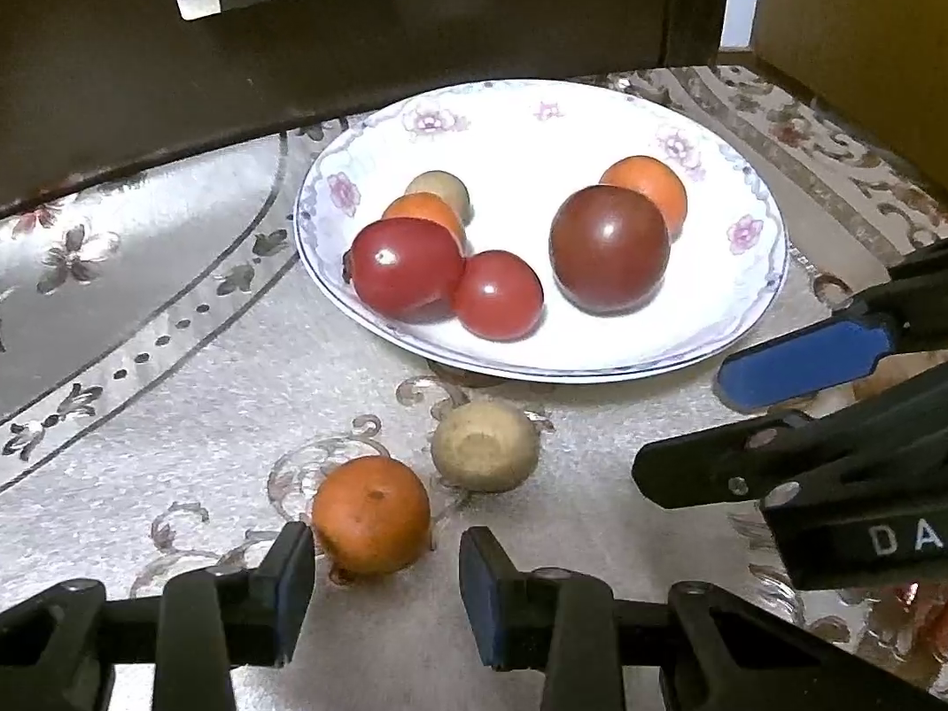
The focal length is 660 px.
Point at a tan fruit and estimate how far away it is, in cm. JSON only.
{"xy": [487, 444], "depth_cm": 17.3}
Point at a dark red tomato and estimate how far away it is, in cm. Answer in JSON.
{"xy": [609, 249], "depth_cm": 19.4}
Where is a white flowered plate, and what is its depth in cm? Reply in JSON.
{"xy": [560, 127], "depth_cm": 27.7}
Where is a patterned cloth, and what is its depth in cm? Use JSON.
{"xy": [69, 394], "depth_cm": 22.2}
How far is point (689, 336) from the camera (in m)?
0.196
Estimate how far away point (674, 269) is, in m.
0.227
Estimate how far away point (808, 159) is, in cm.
28.2
